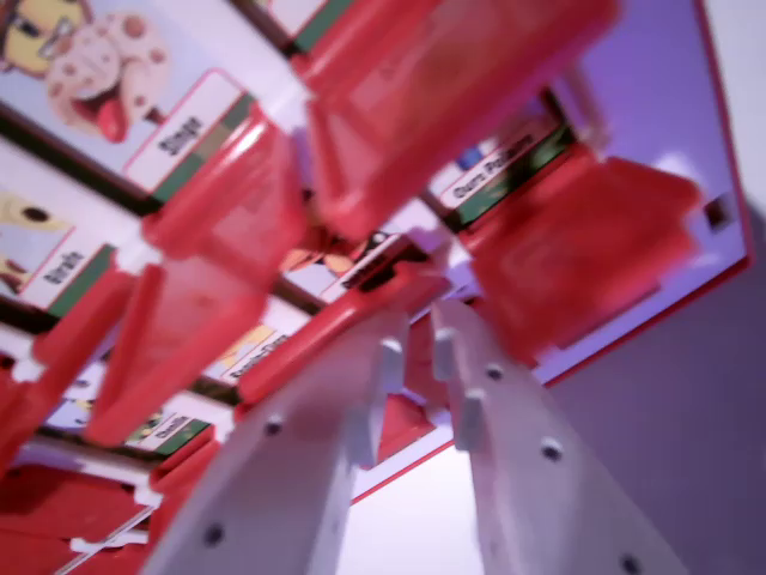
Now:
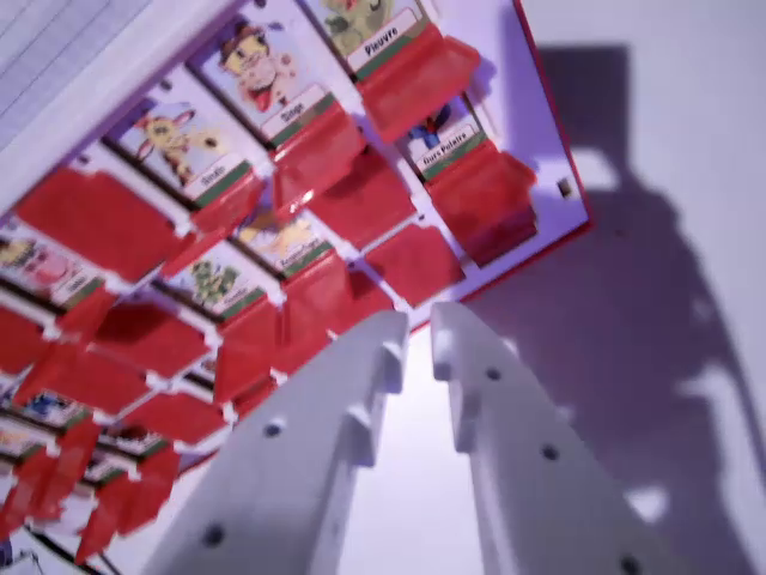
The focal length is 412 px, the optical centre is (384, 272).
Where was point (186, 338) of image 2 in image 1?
[103, 501]
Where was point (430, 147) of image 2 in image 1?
[466, 170]
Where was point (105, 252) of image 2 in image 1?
out of view
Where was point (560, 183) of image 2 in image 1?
[709, 208]
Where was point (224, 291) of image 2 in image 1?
[153, 423]
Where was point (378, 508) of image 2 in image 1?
out of view
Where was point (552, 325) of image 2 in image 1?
[682, 421]
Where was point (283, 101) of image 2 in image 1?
[154, 116]
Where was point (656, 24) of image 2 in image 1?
out of view
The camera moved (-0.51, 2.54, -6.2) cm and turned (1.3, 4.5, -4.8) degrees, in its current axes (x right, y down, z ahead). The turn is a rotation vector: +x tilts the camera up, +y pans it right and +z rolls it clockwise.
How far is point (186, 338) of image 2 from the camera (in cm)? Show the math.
Match in image 1: (103, 501)
Lens distortion: small
Corrected for the turn = (103, 501) rotated by (-1.3, -4.5, 4.8) degrees = (28, 500)
Parallax in y = 500 - 338 = 162 px
Pixels from centre = 500 - 272 = 228 px
Depth = (focal length · move down - pixels from centre · move ahead) / parallax = (412 · 2.54 - 228 · (-6.2)) / 162 = (1046.48 - (-1413.6)) / 162 = 2460.08 / 162 = 15.2 cm
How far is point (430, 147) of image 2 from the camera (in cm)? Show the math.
Match in image 1: (466, 170)
Lens distortion: small
Corrected for the turn = (466, 170) rotated by (-1.3, -4.5, 4.8) degrees = (440, 187)
Parallax in y = 187 - 147 = 40 px
Pixels from centre = 187 - 272 = -85 px
Depth = (focal length · move down - pixels from centre · move ahead) / parallax = (412 · 2.54 - (-85) · (-6.2)) / 40 = (1046.48 - 527) / 40 = 519.48 / 40 = 13.0 cm
